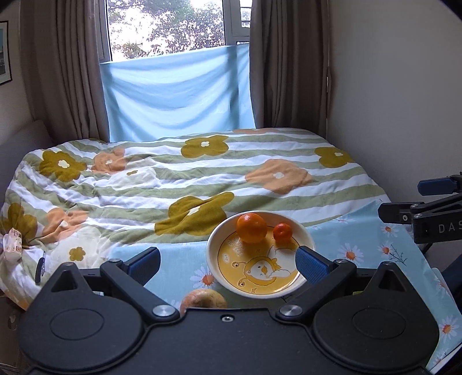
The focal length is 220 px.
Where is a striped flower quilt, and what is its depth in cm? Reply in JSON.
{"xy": [173, 179], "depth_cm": 96.9}
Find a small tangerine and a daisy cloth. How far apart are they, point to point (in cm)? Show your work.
Small tangerine: at (281, 231), depth ≈ 40.1 cm
Daisy cloth: at (361, 245), depth ≈ 39.4 cm
Difference across the image ≈ 19.0 cm
Depth difference = 40.1 - 39.4 = 0.7 cm
Straight-line distance = √(difference across the image² + depth difference²) = √(19.0² + 0.7²) = 19.0 cm
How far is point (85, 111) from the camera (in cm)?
120.3
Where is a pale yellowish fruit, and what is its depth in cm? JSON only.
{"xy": [204, 298], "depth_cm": 27.7}
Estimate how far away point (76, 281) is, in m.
0.07
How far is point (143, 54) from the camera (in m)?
1.20
